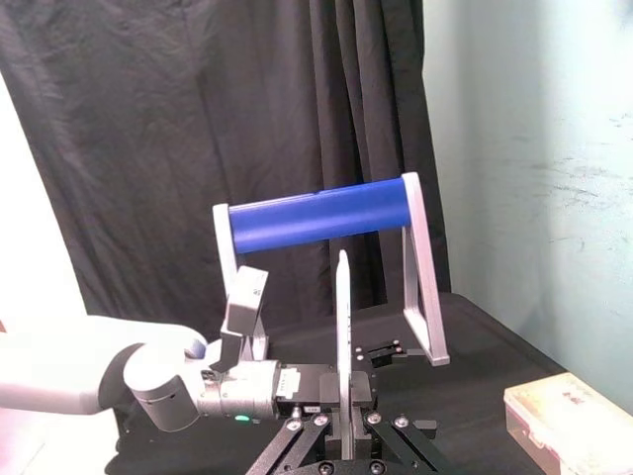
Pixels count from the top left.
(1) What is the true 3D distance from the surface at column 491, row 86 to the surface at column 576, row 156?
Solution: 32.3cm
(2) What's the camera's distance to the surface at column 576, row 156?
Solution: 76.9cm
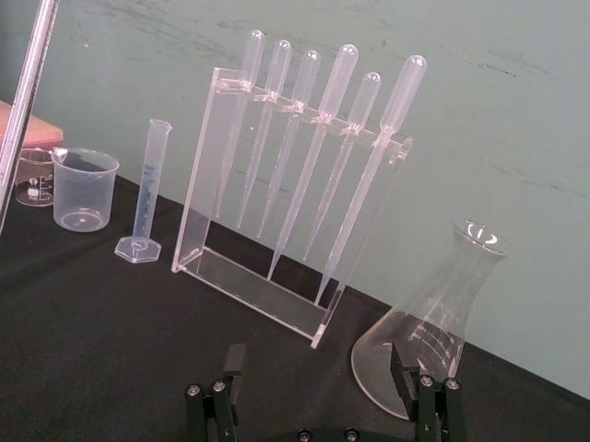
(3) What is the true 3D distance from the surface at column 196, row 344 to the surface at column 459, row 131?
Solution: 49.5cm
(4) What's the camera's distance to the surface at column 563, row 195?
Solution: 54.2cm
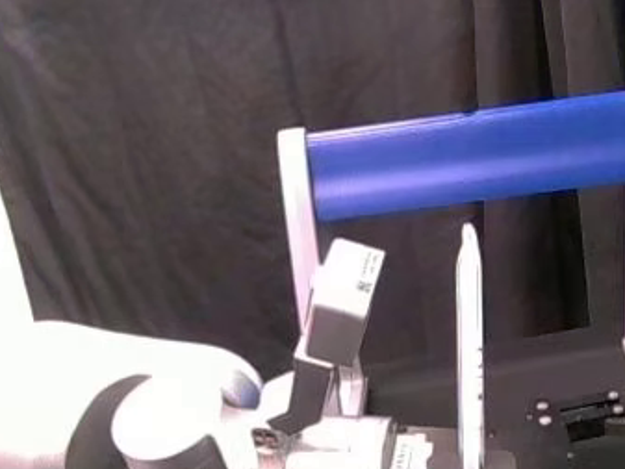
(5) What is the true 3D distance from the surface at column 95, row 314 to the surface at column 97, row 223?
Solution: 20.5cm
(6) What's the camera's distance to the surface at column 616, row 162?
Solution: 53.5cm
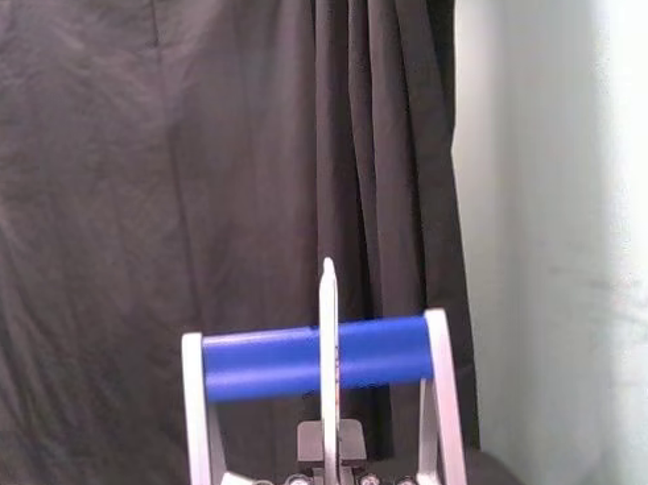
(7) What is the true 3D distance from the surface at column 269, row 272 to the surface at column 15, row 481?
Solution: 97.9cm
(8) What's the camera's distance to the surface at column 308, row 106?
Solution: 114.4cm
